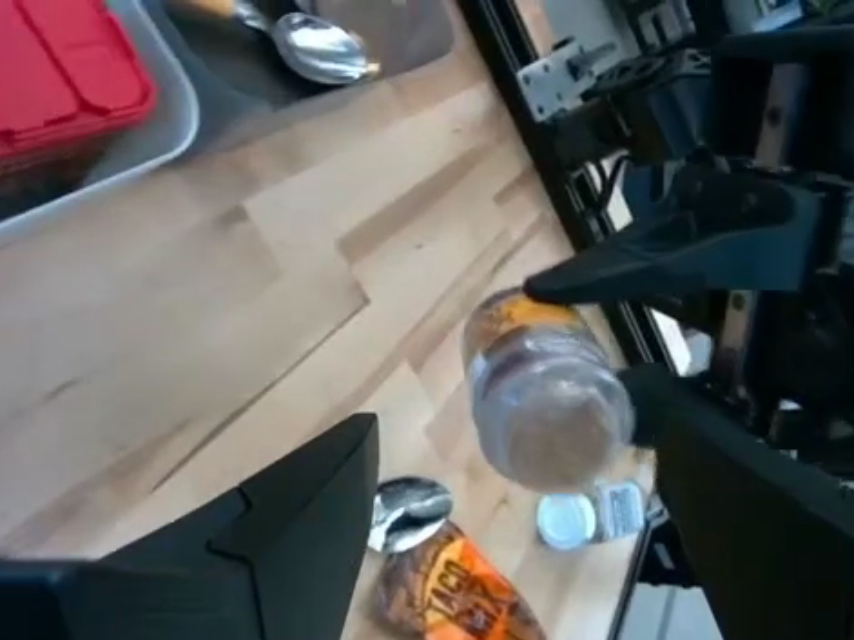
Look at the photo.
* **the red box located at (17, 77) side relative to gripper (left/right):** left
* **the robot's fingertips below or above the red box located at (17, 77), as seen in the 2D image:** below
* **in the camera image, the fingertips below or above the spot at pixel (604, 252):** below
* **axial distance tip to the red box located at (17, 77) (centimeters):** 8.0
